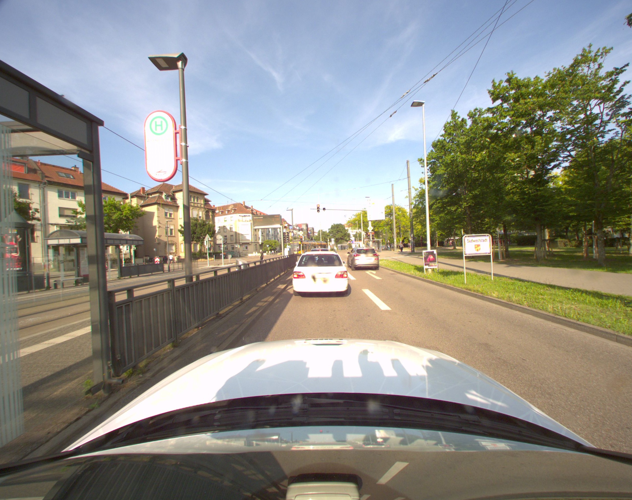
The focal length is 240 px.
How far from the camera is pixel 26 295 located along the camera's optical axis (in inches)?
65.8

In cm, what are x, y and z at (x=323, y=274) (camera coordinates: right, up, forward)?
(10, -76, 706)

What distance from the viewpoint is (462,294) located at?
7.59m

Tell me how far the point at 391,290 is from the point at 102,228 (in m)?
8.03

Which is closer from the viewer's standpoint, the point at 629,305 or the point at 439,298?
the point at 629,305

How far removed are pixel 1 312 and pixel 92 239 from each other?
87 centimetres

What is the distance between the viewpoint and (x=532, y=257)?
16.7m

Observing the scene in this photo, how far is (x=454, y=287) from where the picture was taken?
26.9ft

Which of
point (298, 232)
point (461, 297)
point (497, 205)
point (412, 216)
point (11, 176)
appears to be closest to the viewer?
point (11, 176)

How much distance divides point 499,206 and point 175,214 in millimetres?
57608

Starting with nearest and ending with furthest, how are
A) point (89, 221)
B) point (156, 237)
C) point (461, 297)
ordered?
point (89, 221) < point (461, 297) < point (156, 237)

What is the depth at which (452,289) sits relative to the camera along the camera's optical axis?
8.35 metres

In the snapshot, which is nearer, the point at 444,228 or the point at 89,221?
the point at 89,221

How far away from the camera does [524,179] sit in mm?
13509

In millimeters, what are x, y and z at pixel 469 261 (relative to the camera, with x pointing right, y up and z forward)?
(10034, -880, 15944)

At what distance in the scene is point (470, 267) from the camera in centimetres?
1279

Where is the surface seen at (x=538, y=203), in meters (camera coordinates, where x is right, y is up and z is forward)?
(12.25, 2.54, 13.32)

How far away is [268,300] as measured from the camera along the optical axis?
6516 millimetres

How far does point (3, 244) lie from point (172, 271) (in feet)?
74.6

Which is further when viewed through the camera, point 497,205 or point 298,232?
point 298,232

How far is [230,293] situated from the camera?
215 inches

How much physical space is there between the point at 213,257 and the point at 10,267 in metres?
57.0

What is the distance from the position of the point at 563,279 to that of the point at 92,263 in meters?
11.8
